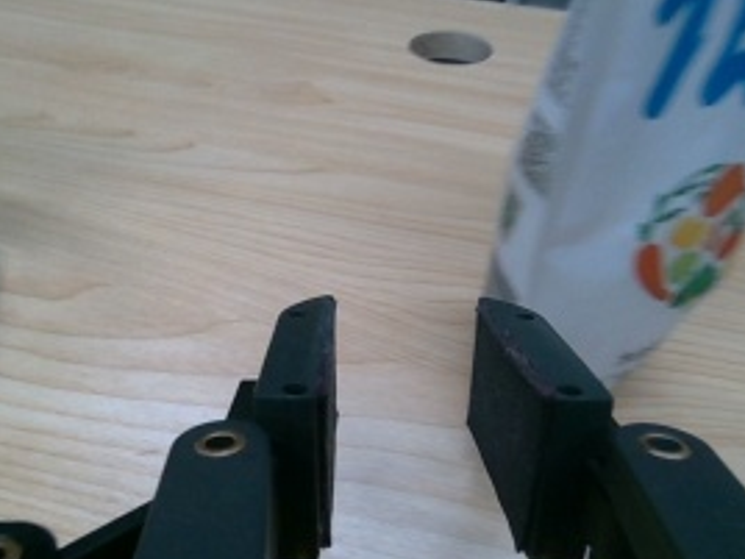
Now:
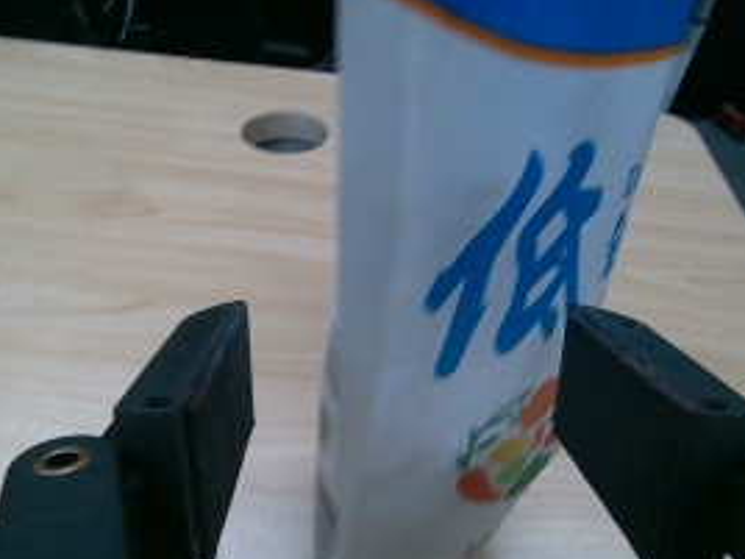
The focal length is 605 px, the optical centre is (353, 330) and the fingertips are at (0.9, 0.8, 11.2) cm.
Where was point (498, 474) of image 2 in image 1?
[672, 264]
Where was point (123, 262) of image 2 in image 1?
[302, 138]
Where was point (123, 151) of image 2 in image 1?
[302, 54]
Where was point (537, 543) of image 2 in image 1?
[682, 392]
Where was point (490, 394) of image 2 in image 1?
[688, 152]
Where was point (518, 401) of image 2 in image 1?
[707, 174]
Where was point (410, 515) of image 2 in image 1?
[588, 280]
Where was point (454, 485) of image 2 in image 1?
[632, 257]
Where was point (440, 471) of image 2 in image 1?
[624, 238]
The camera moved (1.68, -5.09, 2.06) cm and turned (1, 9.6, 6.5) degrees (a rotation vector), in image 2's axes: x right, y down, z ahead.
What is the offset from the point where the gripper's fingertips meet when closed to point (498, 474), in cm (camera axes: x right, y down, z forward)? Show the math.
Same point in image 1: (672, 264)
Lens distortion: small
With the camera's turn undone = (672, 264) rotated by (-1, -9.6, -6.5) degrees = (544, 251)
Shift in y = 251 − 474 = -223 px
Pixels from centre = 251 − 330 = -79 px
Depth = (focal length × move down − pixels from centre × move ahead) ÷ shift = (605 × (-5.09) − (-79) × 2.06) ÷ (-223) = (-3079.45 − (-162.74)) ÷ (-223) = -2916.71 ÷ (-223) = 13.1 cm
Right of the camera = (x − centre x) × depth ÷ focal length = (498 − 353) × 13.1 ÷ 605 = 3.1 cm
Down from the camera = (y − centre y) × depth ÷ focal length = (474 − 330) × 13.1 ÷ 605 = 3.1 cm
Offset = (right, down, depth) − fingertips = (3.1, 3.1, 13.1) − (0.9, 0.8, 11.2) = (2.2, 2.3, 1.9) cm
Between the fingers? no
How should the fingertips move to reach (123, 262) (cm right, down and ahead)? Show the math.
Same point in image 1: (302, 138)
Lens distortion: small
With the camera's turn undone = (302, 138) rotated by (-1, -9.6, -6.5) degrees = (177, 157)
Shift in y = 157 − 262 = -105 px
Pixels from centre = 157 − 330 = -173 px
Depth = (focal length × move down − pixels from centre × move ahead) ÷ shift = (605 × (-5.09) − (-173) × 2.06) ÷ (-105) = (-3079.45 − (-356.38)) ÷ (-105) = -2723.07 ÷ (-105) = 25.9 cm
Right of the camera = (x − centre x) × depth ÷ focal length = (123 − 353) × 25.9 ÷ 605 = -9.8 cm
Down from the camera = (y − centre y) × depth ÷ focal length = (262 − 330) × 25.9 ÷ 605 = -2.9 cm
Offset = (right, down, depth) − fingertips = (-9.8, -2.9, 25.9) − (0.9, 0.8, 11.2) = (-10.7, -3.7, 14.7) cm
Between the fingers? no
